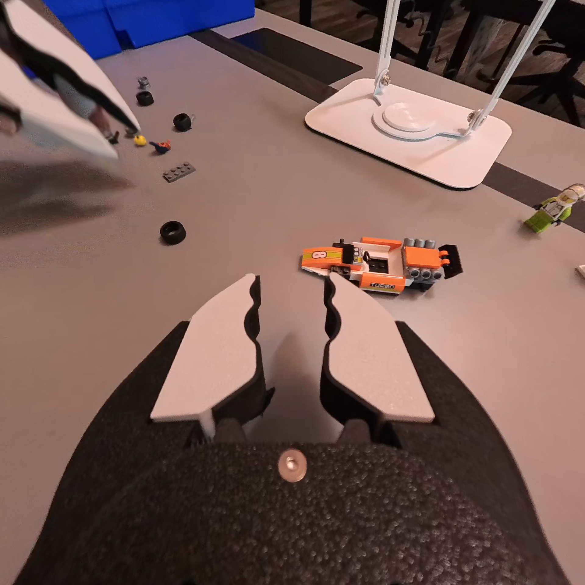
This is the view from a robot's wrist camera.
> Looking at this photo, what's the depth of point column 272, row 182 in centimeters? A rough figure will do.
In camera coordinates, point column 272, row 182 has a depth of 27 cm.
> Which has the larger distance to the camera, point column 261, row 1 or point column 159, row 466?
Of point column 261, row 1 and point column 159, row 466, the more distant from the viewpoint is point column 261, row 1.
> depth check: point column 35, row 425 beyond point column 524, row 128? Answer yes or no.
no
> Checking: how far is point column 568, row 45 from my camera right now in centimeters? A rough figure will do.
The depth of point column 568, row 45 is 128 cm.
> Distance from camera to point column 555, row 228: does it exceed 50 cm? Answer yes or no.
no
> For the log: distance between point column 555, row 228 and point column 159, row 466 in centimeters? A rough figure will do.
Point column 159, row 466 lies at a distance from point column 555, row 228 of about 34 cm.
